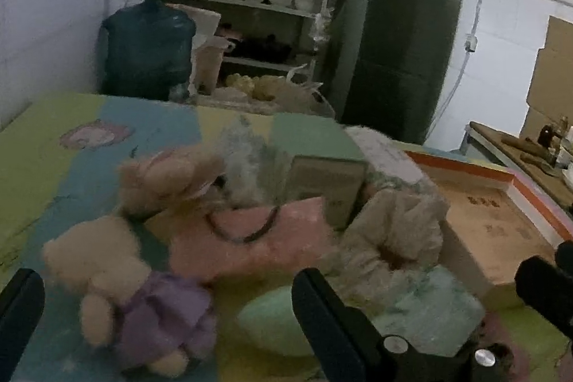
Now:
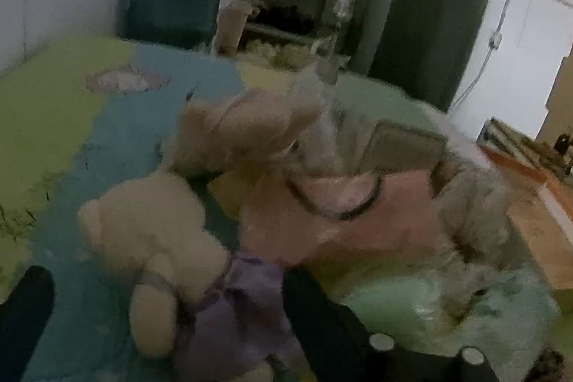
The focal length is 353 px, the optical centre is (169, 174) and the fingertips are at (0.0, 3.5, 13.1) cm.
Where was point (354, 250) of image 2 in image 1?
[258, 266]
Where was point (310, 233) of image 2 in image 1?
[221, 254]
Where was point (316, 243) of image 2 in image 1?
[225, 261]
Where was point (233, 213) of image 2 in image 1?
[167, 241]
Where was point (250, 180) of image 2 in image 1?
[182, 216]
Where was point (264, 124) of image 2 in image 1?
[176, 176]
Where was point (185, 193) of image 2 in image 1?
[122, 230]
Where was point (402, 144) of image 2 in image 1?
[321, 171]
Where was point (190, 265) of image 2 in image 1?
[120, 280]
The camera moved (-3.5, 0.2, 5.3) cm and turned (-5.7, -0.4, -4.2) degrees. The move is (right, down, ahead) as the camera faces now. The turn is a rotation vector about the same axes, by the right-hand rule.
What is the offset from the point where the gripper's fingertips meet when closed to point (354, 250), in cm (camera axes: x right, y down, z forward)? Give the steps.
Match in image 1: (258, 266)
Lens distortion: too large to triangulate
Depth by eye ~ 14.0 cm
Right of the camera ~ 8.3 cm
Down from the camera ~ 3.4 cm
From the fingertips = (right, down, depth) - fingertips = (8.3, 3.4, 14.0) - (0.0, 3.5, 13.1) = (8.3, -0.1, 0.9) cm
Would the fingertips close on that exact spot? no
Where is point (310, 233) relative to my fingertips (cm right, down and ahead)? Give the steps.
Match in image 1: (221, 254)
Lens distortion: too large to triangulate
Depth by eye ~ 15.1 cm
Right of the camera ~ 6.5 cm
Down from the camera ~ 2.7 cm
From the fingertips = (right, down, depth) - fingertips = (6.5, 2.7, 15.1) - (0.0, 3.5, 13.1) = (6.5, -0.8, 2.0) cm
Would the fingertips close on that exact spot? no
